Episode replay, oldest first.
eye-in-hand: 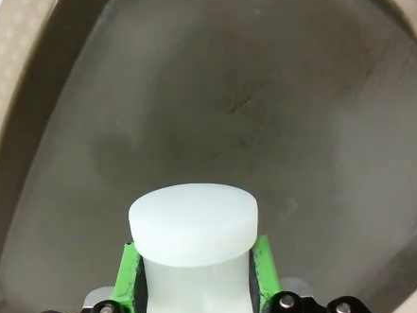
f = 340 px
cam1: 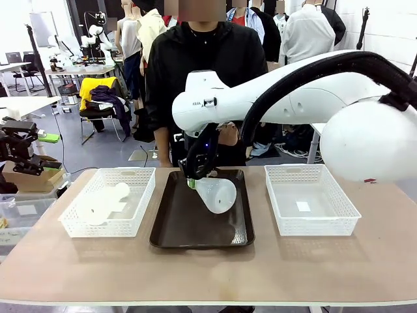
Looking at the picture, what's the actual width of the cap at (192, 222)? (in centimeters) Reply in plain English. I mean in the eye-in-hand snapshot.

The width across the cap at (192, 222) works out to 5 cm.

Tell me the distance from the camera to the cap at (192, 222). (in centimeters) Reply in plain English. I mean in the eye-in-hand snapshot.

From the lens, the cap at (192, 222) is about 12 cm away.

